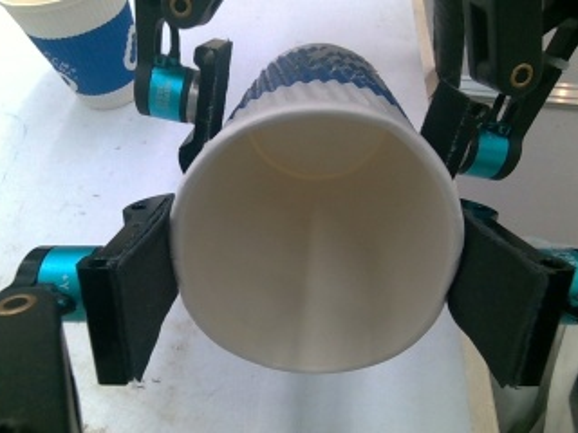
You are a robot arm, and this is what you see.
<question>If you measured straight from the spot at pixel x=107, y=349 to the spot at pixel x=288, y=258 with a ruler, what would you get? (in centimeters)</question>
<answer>6.6</answer>
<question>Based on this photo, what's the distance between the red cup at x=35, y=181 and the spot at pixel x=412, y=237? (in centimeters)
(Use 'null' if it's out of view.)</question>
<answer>null</answer>
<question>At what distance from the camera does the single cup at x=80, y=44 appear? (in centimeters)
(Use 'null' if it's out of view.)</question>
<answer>24.2</answer>
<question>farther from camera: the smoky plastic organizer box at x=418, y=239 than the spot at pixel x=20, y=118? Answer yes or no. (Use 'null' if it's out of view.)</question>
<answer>null</answer>
